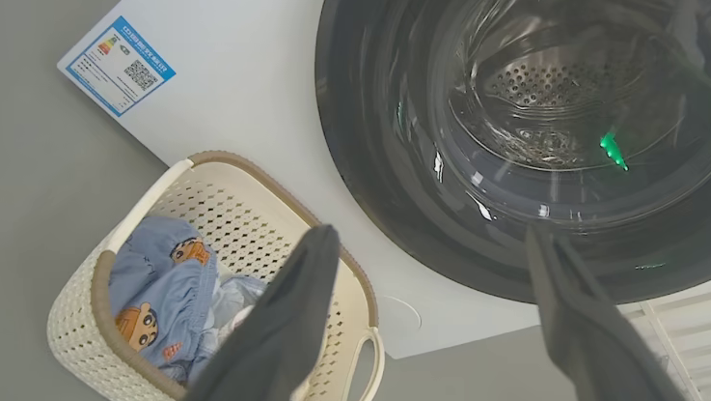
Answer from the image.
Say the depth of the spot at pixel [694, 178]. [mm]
428 mm.
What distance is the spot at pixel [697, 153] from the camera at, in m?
Estimated at 0.426 m.
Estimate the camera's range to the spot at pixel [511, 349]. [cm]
I'd estimate 119.6 cm.
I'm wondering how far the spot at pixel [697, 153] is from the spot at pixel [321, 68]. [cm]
It's about 37.6 cm.
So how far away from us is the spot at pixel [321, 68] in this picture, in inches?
It's roughly 16.4 in from the lens.
